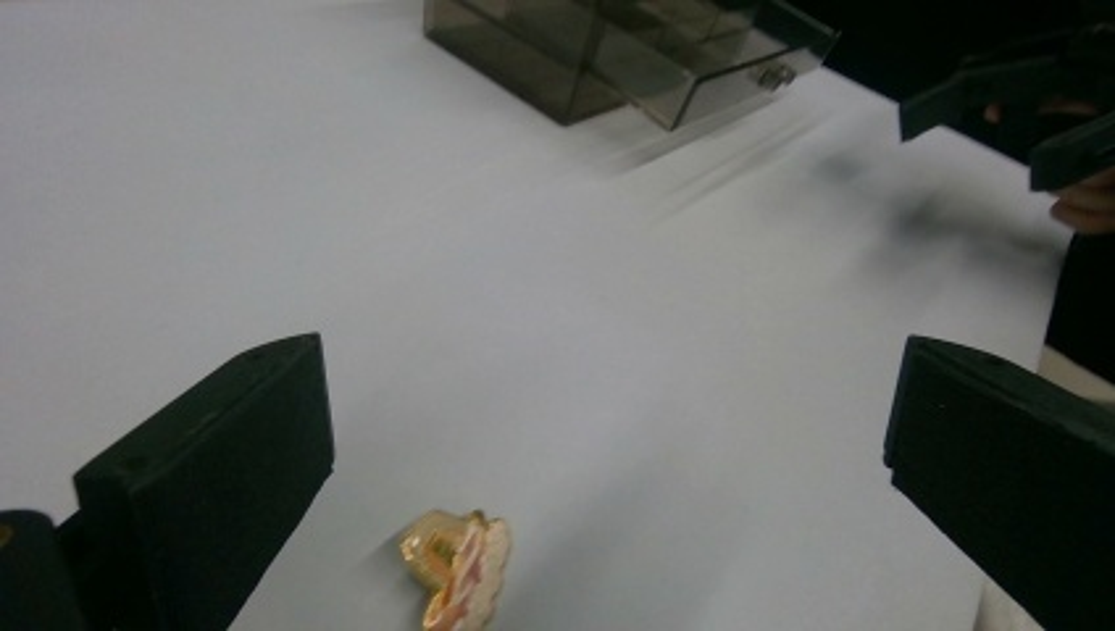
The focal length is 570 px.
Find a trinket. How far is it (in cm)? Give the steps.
Position in the image: (461, 569)
Edges: (411, 570), (503, 570)
Size in the image = 503 - 411 = 92 px
True size ≈ 2.6 cm
Depth = focal length × true size / size in the image = 570 × 2.6 / 92 = 16.1 cm
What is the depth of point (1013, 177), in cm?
47.3
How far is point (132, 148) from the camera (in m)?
0.25
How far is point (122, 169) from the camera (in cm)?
23.9
